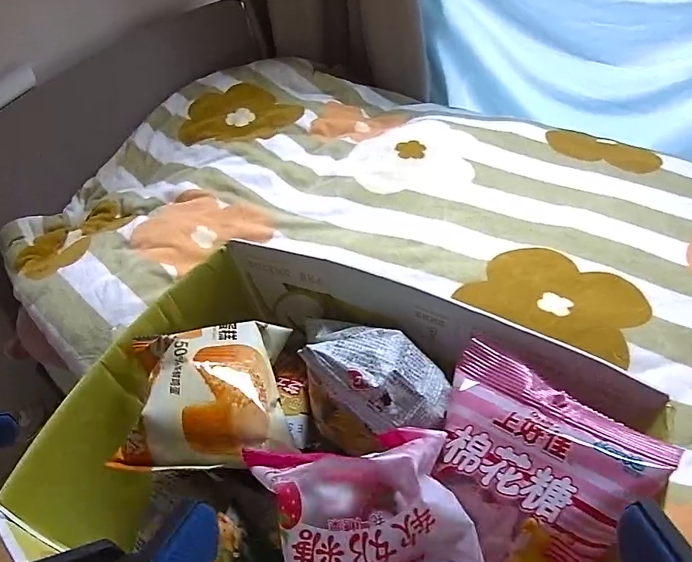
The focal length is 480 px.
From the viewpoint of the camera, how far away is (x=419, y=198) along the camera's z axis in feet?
2.858

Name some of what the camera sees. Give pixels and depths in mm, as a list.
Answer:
- pink marshmallow bag (536, 461): 172 mm
- green-lined cardboard box (102, 400): 274 mm
- blue cloth (607, 27): 1000 mm
- striped flower quilt (568, 214): 777 mm

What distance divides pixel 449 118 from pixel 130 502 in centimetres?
105.8

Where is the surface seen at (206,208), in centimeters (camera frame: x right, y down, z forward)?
(-26.4, -14.2, 86.9)

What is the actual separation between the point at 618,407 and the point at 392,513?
0.125 meters

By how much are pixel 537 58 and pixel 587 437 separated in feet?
4.249

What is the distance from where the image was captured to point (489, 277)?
2.259ft

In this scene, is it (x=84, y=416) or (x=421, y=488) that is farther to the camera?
(x=84, y=416)

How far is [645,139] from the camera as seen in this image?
1105mm

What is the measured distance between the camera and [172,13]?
1181 millimetres

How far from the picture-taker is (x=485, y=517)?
0.543 feet

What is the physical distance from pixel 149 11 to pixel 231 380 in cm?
134.1

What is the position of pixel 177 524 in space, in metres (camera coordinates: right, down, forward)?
(-0.041, 0.053, 0.094)

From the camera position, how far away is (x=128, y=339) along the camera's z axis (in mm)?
288

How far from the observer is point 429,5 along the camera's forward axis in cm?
123.4

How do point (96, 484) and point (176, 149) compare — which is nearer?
point (96, 484)

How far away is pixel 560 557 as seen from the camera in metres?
0.152

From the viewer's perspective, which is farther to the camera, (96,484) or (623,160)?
(623,160)
